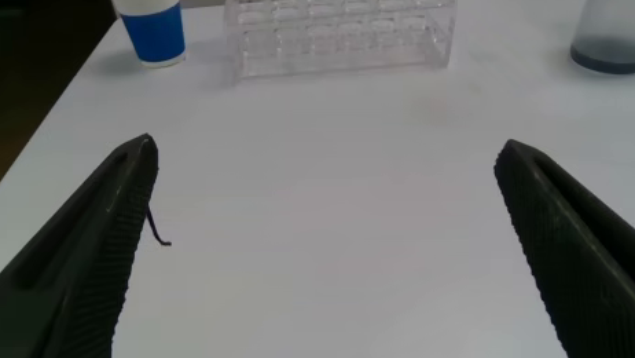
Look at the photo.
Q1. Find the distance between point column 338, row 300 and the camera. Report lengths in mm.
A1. Looks like 281 millimetres.

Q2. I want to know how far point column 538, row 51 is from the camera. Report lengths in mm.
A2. I'd estimate 510 millimetres.

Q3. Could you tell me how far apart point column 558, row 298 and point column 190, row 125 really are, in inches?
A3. Around 15.1 inches, point to point.

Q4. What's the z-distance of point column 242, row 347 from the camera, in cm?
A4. Roughly 26.0 centimetres.

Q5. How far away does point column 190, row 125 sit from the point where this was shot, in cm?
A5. Somewhere near 42.6 centimetres.

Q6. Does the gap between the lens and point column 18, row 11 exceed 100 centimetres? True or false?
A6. true

